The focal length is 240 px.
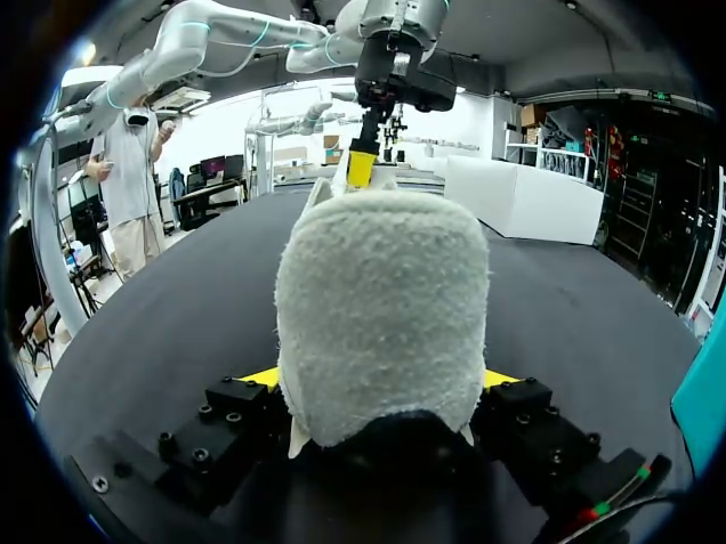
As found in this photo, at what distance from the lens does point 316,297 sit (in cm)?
6.2

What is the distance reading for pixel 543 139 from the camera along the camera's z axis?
2.509m

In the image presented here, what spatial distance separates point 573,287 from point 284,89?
5.210 metres

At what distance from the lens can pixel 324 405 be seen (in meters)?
0.062

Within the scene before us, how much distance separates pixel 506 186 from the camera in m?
0.364

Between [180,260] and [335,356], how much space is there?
1.296 ft

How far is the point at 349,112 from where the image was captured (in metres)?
2.030

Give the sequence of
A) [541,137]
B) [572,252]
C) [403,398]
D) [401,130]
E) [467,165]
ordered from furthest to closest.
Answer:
1. [541,137]
2. [401,130]
3. [467,165]
4. [572,252]
5. [403,398]

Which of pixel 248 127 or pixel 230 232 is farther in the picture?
pixel 248 127

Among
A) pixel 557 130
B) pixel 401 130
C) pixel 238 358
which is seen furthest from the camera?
pixel 557 130

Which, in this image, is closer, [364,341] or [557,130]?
[364,341]

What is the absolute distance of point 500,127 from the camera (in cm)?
361.6

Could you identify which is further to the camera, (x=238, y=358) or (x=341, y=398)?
(x=238, y=358)

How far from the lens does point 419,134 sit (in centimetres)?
381.4

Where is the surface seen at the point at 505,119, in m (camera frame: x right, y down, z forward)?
(2.824, -3.190, 3.529)

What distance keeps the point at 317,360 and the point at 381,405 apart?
0.022 m

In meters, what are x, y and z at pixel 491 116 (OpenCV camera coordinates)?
(2.500, -3.172, 3.567)

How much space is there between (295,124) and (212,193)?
825 mm

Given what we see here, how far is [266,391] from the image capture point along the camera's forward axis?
0.077m

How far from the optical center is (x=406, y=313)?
5.9 cm

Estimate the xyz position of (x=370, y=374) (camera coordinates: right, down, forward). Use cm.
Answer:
(0.2, 2.7, 6.0)

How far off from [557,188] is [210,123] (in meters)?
5.879

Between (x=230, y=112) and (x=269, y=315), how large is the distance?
5.642m
